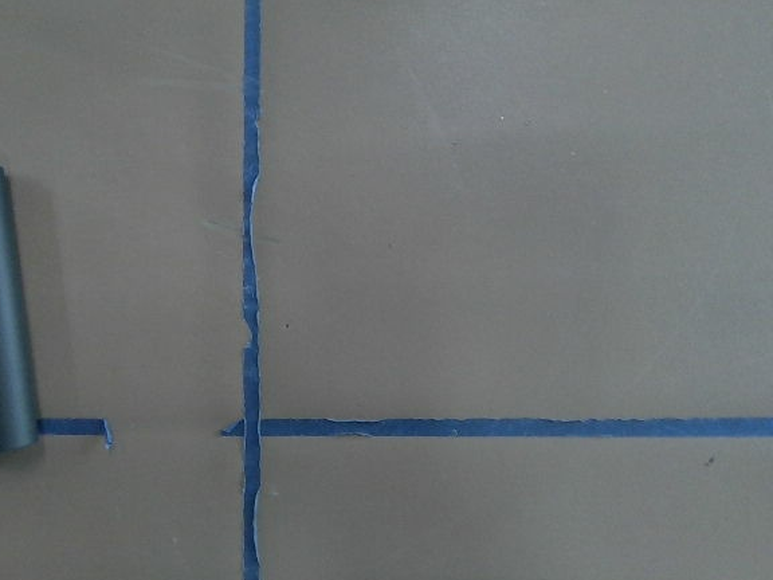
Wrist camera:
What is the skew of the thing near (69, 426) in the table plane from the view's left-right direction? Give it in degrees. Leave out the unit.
8
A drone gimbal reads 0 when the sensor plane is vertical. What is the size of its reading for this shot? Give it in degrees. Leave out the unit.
85
